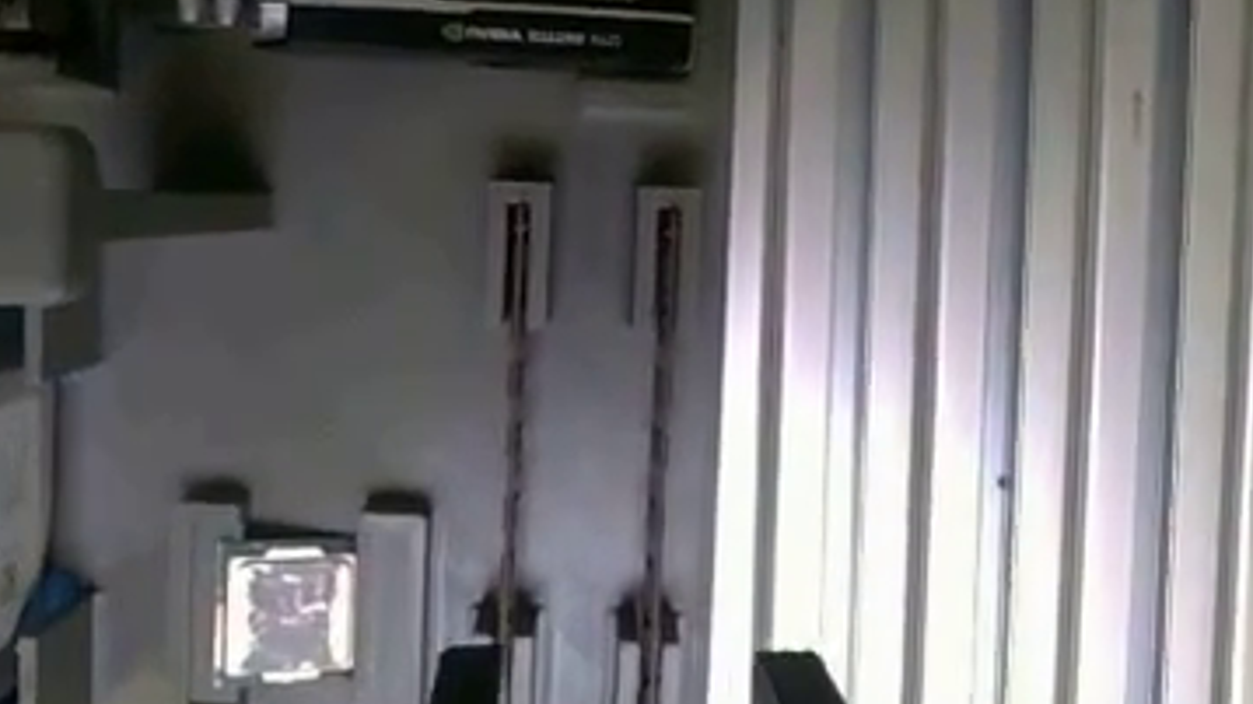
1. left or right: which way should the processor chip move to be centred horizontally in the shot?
right
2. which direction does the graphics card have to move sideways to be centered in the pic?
right
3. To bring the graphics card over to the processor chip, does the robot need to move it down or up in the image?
down
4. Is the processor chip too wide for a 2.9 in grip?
no
